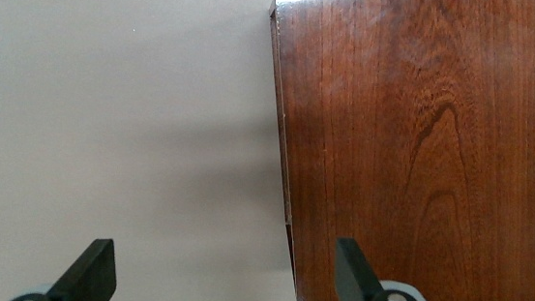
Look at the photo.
Operator: How much left-right adjustment before the fingers are lined up with the box at column 421, row 140?
Robot: Right by 17.8 cm.
Operator: What is the distance between the camera and the box at column 421, row 140?
Robot: About 36.4 cm.
Operator: Which vertical way does the arm shift, in its camera's picture, to aim straight at the box at column 421, row 140?
Robot: Up.
